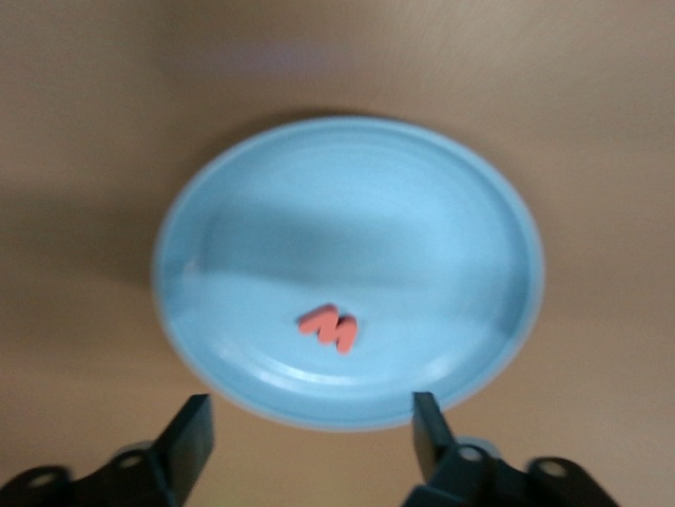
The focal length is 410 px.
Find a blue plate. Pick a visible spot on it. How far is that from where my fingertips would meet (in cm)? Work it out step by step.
Where the fingertips would meet: pixel (312, 404), depth ≈ 16.4 cm
Blue plate: pixel (371, 217), depth ≈ 21.1 cm
Ahead = object depth - fingertip depth = 21.1 - 16.4 = 4.7 cm
Right of the fingertips ≈ 2.7 cm
Down from the fingertips ≈ -7.9 cm
Straight-line distance = sqrt(ahead^2 + right^2 + down^2) = sqrt(4.7^2 + 2.7^2 + (-7.9)^2) = 9.6 cm
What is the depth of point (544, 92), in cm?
18.5
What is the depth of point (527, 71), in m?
0.180
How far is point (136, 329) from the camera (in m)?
0.256
